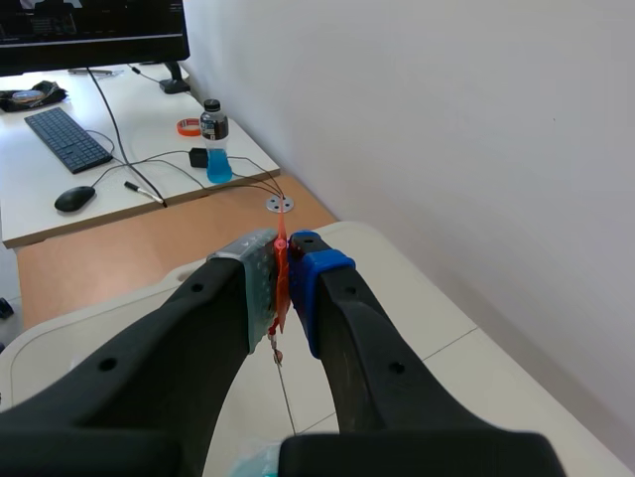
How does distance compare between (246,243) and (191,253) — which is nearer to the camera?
(246,243)

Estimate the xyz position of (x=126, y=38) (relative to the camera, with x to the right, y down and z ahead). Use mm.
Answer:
(-609, -613, 1187)

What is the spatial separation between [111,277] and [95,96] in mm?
933

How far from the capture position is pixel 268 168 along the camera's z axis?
1151mm

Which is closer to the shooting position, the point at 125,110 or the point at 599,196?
the point at 599,196

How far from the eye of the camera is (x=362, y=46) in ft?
2.434

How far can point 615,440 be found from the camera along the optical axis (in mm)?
540

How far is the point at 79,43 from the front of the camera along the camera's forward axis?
3.742 ft

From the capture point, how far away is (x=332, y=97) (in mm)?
871

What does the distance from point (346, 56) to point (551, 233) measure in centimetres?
51.8

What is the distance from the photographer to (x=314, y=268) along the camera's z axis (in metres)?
0.101

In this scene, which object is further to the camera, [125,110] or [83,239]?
[125,110]

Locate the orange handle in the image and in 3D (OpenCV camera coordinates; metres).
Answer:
(280,290), at (-0.014, 0.017, 0.125)

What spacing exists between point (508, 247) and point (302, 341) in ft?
1.157

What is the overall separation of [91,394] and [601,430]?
0.710m

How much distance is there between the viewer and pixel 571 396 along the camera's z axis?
578 mm

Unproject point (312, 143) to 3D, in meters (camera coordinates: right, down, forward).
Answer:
(-0.029, -0.240, 1.009)

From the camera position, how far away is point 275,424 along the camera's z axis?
1.343 feet
